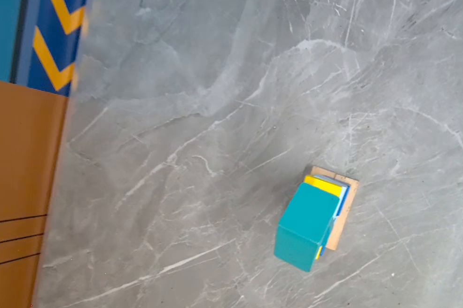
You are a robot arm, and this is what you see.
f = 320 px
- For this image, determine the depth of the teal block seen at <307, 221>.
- Approx. 0.21m
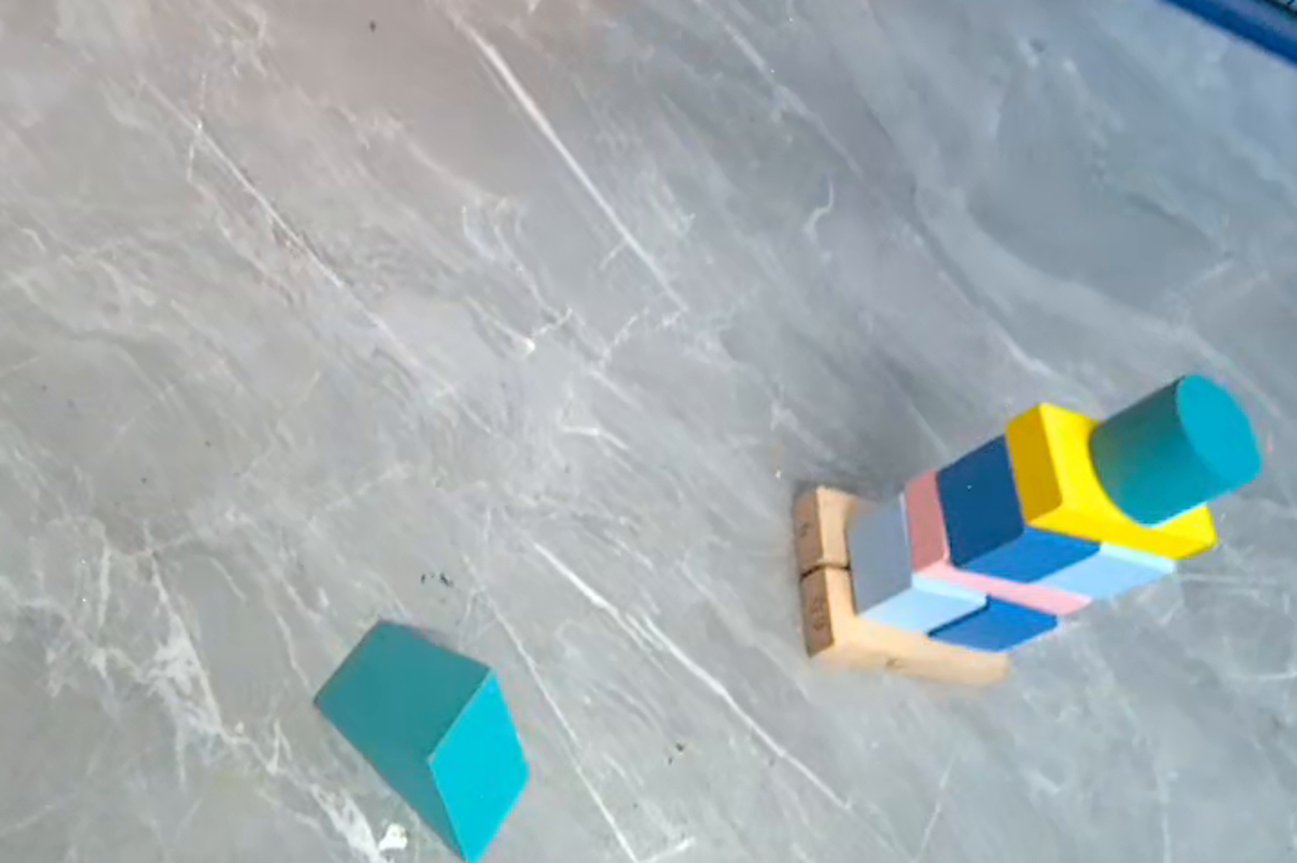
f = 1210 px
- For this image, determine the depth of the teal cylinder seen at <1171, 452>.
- Approx. 0.32m
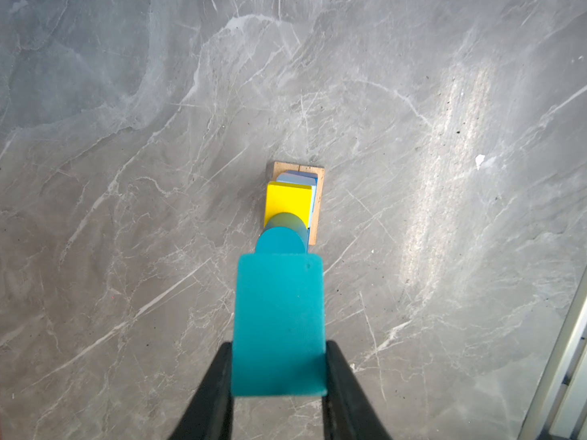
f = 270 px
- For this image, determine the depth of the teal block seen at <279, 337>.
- Approx. 0.09m
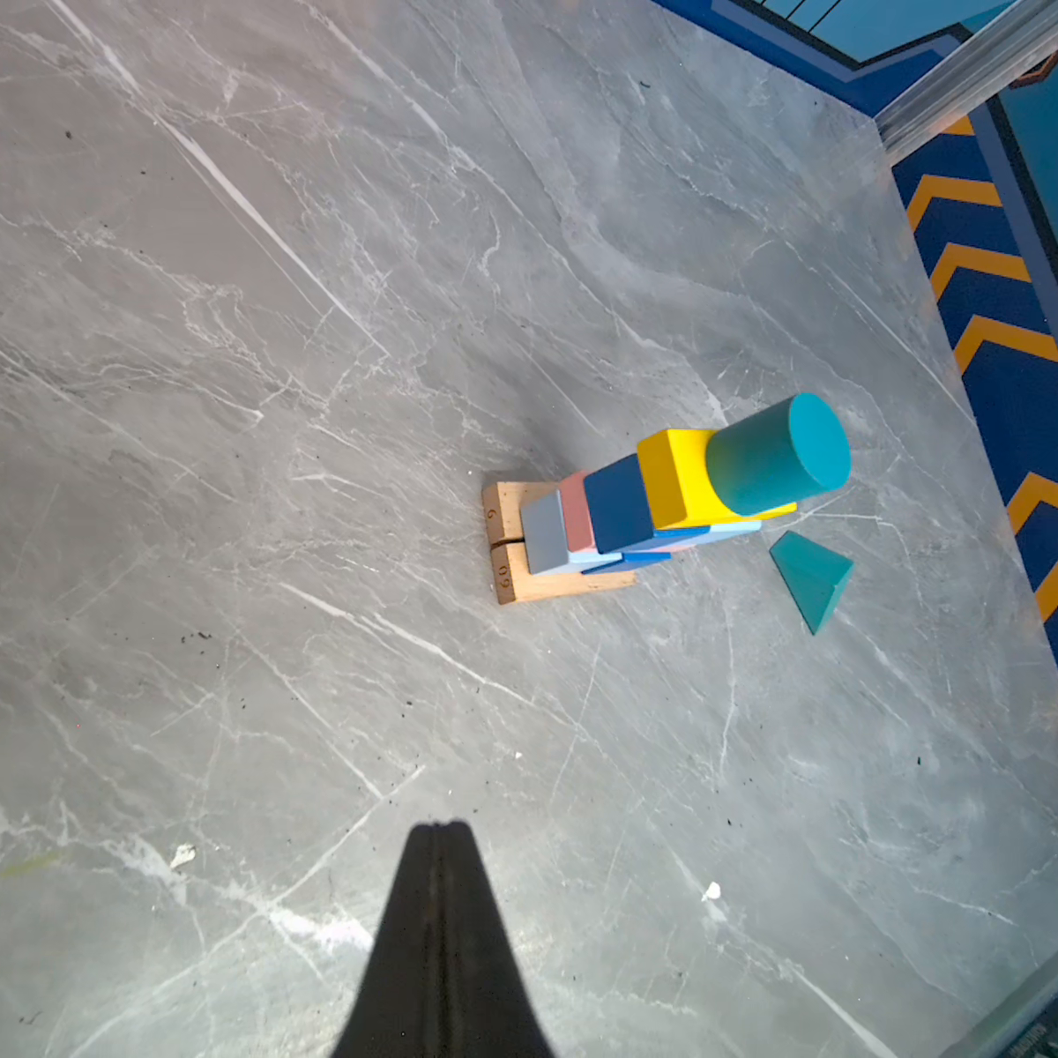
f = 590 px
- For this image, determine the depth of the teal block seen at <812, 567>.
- Approx. 0.36m
